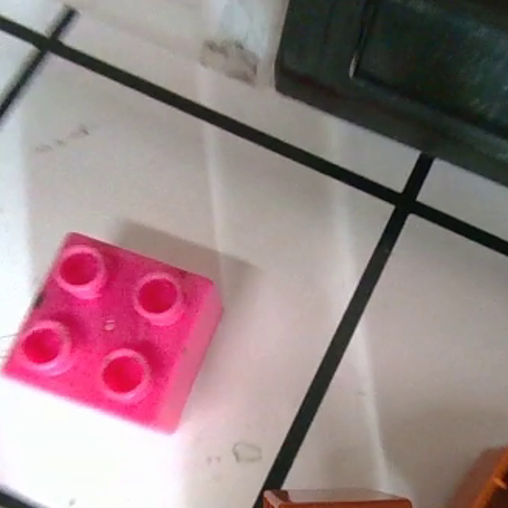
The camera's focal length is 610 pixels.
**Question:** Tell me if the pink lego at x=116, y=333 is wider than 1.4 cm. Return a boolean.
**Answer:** true

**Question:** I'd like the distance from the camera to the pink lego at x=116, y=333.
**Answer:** about 4.6 in

